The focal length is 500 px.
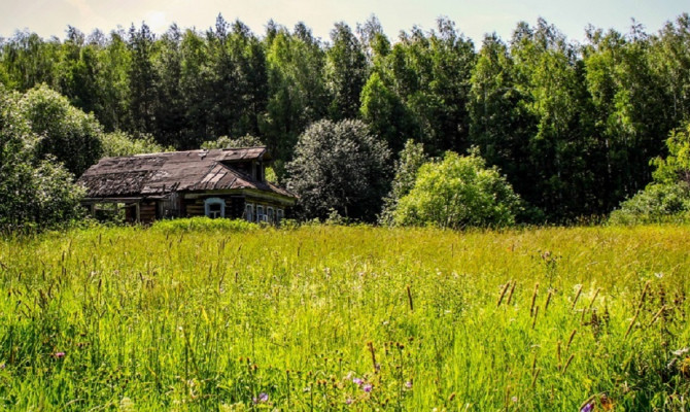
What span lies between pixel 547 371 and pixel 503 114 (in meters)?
42.7

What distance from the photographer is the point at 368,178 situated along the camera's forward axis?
3872 cm

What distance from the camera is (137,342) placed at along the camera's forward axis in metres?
3.57

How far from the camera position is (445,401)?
2785 millimetres

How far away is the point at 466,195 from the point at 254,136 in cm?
3452

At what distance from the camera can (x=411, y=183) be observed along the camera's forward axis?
35125 millimetres

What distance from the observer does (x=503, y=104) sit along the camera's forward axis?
43.4 m

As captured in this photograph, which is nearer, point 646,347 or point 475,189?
point 646,347

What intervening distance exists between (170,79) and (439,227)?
155 feet

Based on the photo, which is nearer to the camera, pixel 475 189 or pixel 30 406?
pixel 30 406

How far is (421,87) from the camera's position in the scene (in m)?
49.3

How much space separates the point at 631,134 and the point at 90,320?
45545 millimetres

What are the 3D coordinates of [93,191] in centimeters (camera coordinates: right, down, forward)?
(-1435, -85, 2848)

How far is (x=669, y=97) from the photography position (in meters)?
41.9

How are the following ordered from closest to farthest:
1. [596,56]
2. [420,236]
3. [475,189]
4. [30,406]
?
[30,406] → [420,236] → [475,189] → [596,56]

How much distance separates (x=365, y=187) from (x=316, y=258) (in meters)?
30.0

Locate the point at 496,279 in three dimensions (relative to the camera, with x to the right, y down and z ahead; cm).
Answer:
(177, 86, 581)

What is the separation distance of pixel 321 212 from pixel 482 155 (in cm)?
1543

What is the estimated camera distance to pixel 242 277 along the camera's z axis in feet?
18.5

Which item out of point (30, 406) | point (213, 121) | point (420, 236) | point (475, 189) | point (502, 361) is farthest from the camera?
point (213, 121)

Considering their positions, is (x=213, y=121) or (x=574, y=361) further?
(x=213, y=121)

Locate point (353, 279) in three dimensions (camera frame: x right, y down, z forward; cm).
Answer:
(10, 84, 568)

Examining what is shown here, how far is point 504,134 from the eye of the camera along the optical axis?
141 feet
